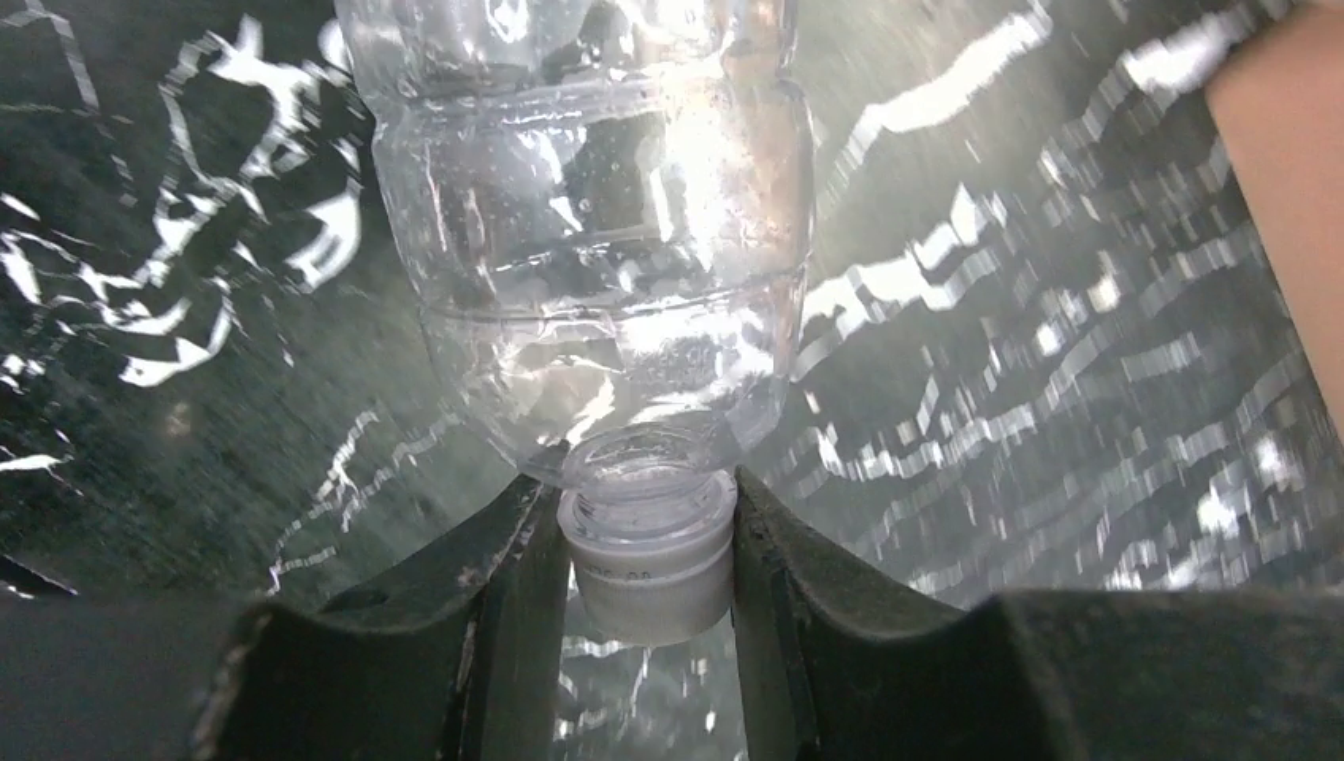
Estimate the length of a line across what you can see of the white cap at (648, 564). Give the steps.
Physical size: about 2.6 cm
Endpoints: (575, 573), (731, 556)
Size in the image = sqrt((731 - 575)^2 + (573 - 556)^2) = 157 px
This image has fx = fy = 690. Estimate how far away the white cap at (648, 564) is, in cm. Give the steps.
Depth = focal length * physical size / size in the image = 690 * 2.6 / 157 = 11.4 cm
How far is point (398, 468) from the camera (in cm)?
20.2
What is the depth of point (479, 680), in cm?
7.1
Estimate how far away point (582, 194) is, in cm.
7.4
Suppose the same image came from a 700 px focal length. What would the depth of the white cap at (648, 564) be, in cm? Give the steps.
Depth = focal length * physical size / size in the image = 700 * 2.6 / 157 = 11.6 cm
